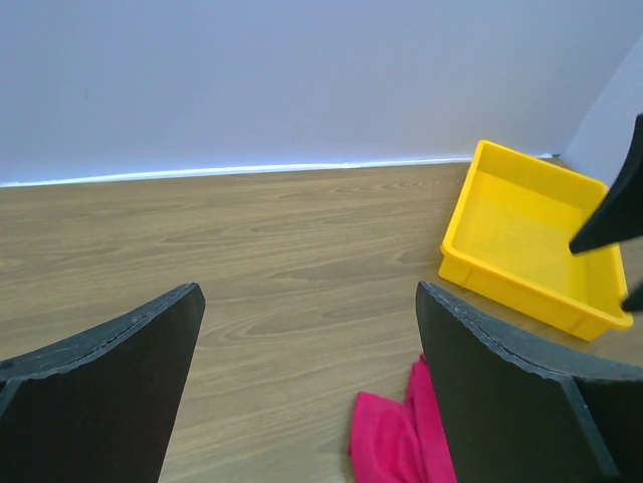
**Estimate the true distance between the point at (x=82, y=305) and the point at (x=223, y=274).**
16.0 cm.

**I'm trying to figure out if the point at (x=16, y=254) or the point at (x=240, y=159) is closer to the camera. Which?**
The point at (x=16, y=254).

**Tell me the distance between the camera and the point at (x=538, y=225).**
69.7 cm.

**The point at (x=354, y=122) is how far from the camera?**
69.1 cm.

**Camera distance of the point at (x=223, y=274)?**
50.5 cm.

